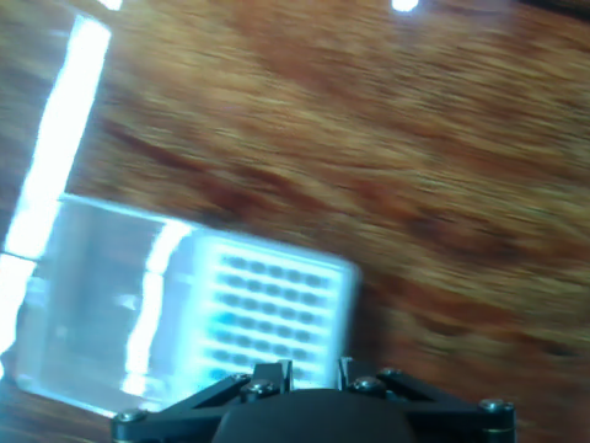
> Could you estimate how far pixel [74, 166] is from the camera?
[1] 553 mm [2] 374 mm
[2]
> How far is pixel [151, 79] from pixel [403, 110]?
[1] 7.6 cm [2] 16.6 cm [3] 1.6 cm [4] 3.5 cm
[2]
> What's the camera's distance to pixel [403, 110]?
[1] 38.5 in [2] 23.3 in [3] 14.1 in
[3]
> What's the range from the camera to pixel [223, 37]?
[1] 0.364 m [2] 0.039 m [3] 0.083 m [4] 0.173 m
[1]
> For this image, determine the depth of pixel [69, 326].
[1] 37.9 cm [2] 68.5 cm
[1]
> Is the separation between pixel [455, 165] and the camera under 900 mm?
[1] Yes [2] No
[1]
